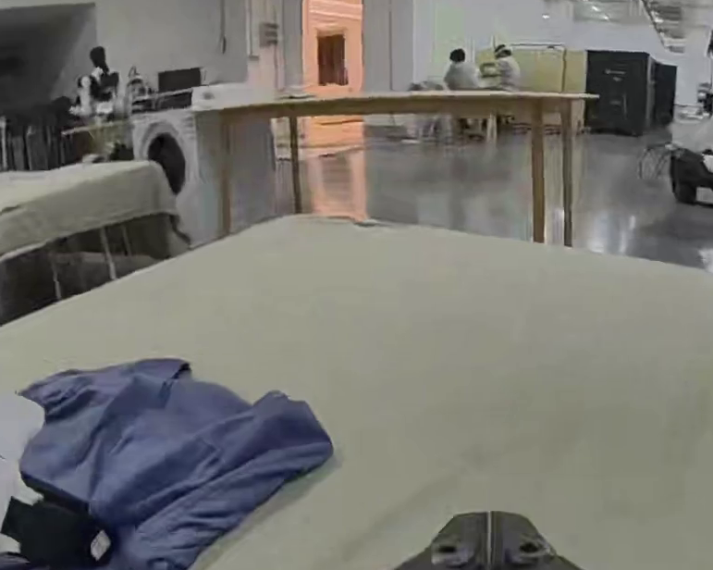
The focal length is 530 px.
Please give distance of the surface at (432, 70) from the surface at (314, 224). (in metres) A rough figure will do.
6.5 m
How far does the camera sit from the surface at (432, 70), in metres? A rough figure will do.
7.0 m
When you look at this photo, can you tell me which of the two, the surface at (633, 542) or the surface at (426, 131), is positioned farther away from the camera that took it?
The surface at (426, 131)
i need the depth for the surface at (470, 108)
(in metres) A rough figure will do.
1.8 m
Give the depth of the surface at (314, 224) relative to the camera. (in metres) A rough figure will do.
1.3 m
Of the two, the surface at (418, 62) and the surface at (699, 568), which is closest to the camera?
The surface at (699, 568)
